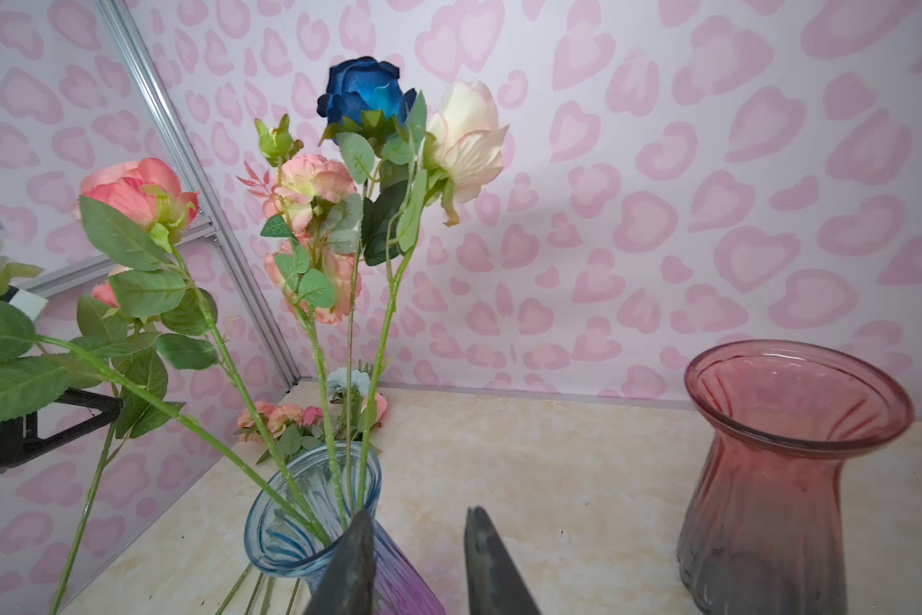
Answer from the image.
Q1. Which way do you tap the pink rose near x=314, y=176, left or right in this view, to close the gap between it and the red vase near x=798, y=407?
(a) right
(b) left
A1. (a)

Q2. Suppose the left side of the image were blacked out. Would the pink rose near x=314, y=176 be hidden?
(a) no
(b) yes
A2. (b)

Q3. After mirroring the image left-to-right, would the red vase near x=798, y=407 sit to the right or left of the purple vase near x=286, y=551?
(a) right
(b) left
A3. (b)

